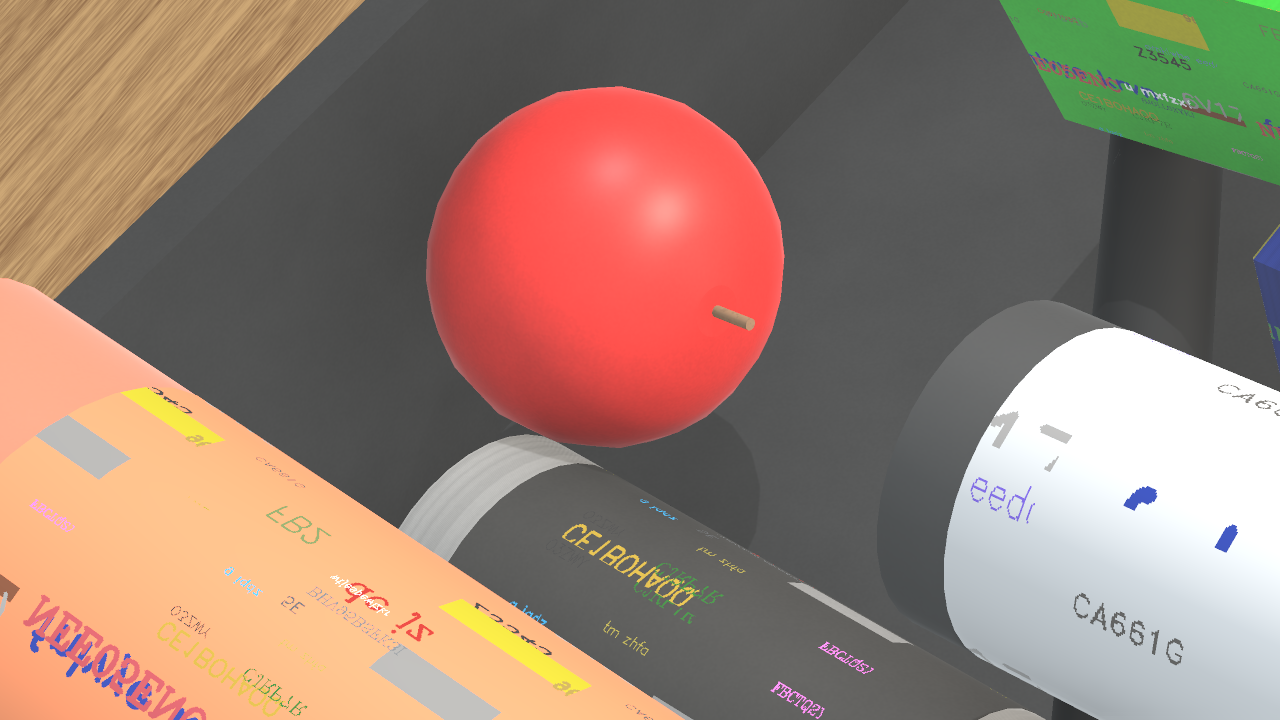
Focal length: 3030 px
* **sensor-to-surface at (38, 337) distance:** 19.9 inches.
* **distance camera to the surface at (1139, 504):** 18.8 inches.
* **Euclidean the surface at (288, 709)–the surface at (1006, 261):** 11.7 inches.
